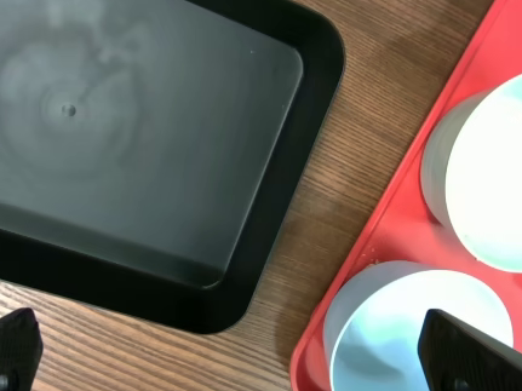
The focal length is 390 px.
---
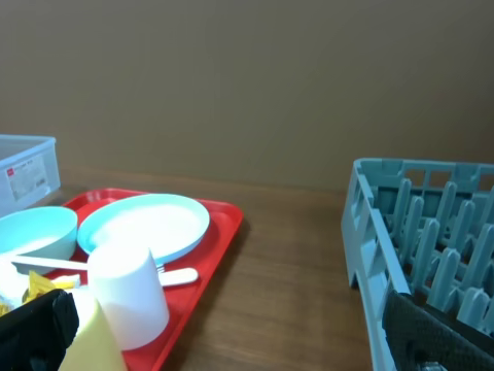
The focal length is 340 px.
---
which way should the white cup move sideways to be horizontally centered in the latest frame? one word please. right
